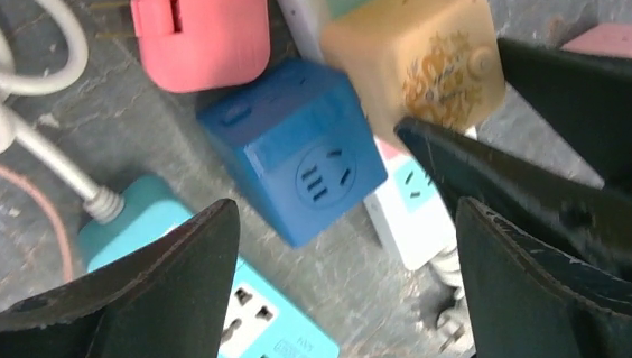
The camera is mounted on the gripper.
Is the camera closer to the surface at 457,332 than to the blue cube socket at 295,147? (yes/no) No.
Along the camera's viewing axis, how much farther is the surface at 614,34 than the surface at 621,175? The surface at 614,34 is 0.151m farther back.
Estimate the distance from the camera to the surface at 193,53. Maybe 0.211m.
Which sits further from the lens, the surface at 210,73 or the surface at 529,301? The surface at 210,73, it's more distant.
What is the distance between the camera and the surface at 370,27? Maybe 0.194m.
